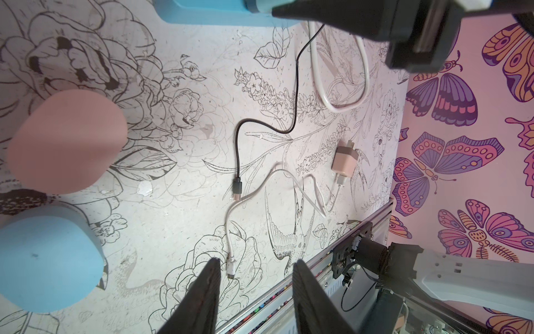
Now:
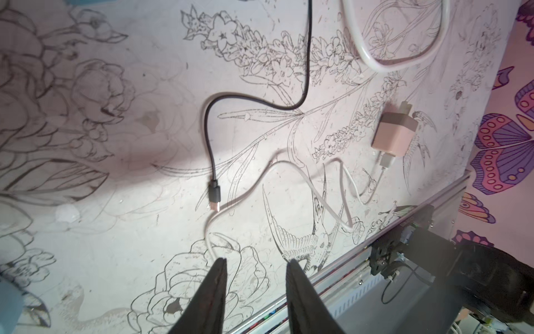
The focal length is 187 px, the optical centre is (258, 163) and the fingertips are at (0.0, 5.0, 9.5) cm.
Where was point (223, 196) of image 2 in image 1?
[242, 190]
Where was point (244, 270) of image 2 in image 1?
[246, 258]
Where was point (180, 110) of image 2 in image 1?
[225, 126]
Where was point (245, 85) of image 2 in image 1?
[262, 116]
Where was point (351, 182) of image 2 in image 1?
[320, 194]
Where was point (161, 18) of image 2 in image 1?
[225, 71]
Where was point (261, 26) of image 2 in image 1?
[273, 83]
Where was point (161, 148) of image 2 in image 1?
[210, 150]
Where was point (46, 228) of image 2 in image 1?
[129, 197]
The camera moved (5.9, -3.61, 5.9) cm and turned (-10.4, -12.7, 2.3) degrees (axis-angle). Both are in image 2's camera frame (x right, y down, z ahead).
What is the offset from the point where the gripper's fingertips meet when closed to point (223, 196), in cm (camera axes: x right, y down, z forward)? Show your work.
Same point in image 1: (242, 190)
Lens distortion: small
With the camera's turn undone = (242, 190) rotated by (10.4, 12.7, -2.3) degrees = (284, 156)
Disparity in x = 284 - 223 = 61 px
Pixels from centre = 284 - 258 = 26 px
Depth = (focal length * move right - pixels from centre * move ahead) / disparity = (187 * 5.9 - 26 * 5.9) / 61 = (1103.3 - 153.4) / 61 = 949.9 / 61 = 15.6 cm
Right of the camera: about -2.8 cm
Down from the camera: about 2.5 cm
From the fingertips = (right, down, depth) - fingertips = (-2.8, 2.5, 15.6) - (0.0, 5.0, 9.5) = (-2.8, -2.5, 6.1) cm
Would closing now pinch that exact spot? no
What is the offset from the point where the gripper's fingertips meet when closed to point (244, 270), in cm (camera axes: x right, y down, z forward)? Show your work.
Same point in image 1: (246, 258)
Lens distortion: small
With the camera's turn undone = (246, 258) rotated by (10.4, 12.7, -2.3) degrees = (290, 219)
Disparity in y = 219 - 270 = -51 px
Pixels from centre = 219 - 163 = 56 px
Depth = (focal length * move down - pixels from centre * move ahead) / disparity = (187 * (-3.61) - 56 * 5.9) / (-51) = (-675.07 - 330.4) / (-51) = -1005.47 / (-51) = 19.7 cm
Right of the camera: about -1.5 cm
Down from the camera: about 10.6 cm
From the fingertips = (right, down, depth) - fingertips = (-1.5, 10.6, 19.7) - (0.0, 5.0, 9.5) = (-1.5, 5.6, 10.2) cm
Would closing now pinch that exact spot? no
